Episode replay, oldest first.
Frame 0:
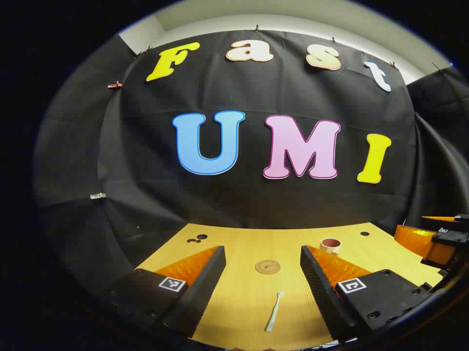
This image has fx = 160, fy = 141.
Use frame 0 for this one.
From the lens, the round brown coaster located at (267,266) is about 0.432 metres away.
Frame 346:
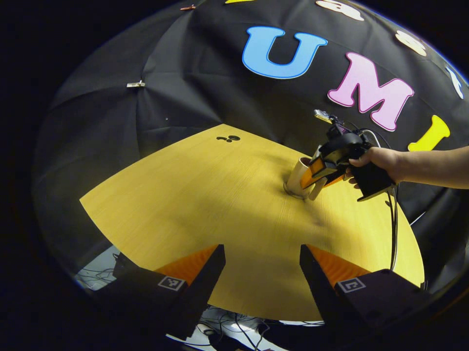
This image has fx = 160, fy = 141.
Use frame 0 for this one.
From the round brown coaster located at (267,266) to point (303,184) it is 0.426 metres.
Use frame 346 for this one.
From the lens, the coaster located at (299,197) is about 0.398 metres away.
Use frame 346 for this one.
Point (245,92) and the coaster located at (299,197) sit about 0.517 metres from each other.
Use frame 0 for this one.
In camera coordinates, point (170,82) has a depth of 0.637 metres.
